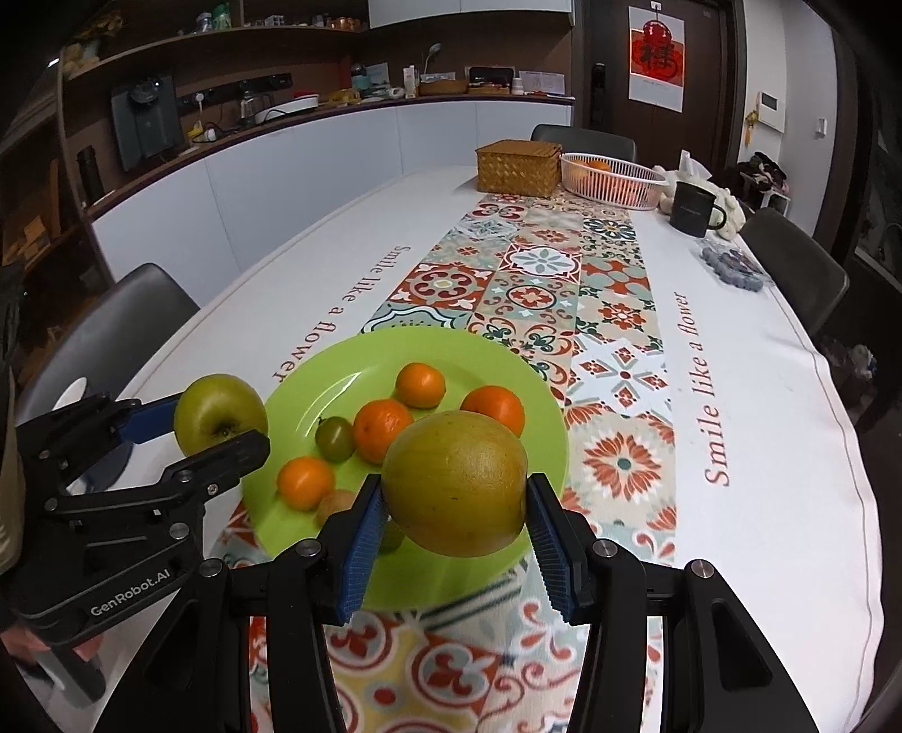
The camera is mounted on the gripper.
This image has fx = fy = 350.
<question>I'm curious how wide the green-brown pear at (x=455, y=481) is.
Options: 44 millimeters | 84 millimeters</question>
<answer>44 millimeters</answer>
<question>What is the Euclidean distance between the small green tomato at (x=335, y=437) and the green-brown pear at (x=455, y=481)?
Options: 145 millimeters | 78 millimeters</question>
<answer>145 millimeters</answer>
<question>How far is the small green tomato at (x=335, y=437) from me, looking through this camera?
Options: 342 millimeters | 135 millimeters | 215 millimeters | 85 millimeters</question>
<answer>215 millimeters</answer>
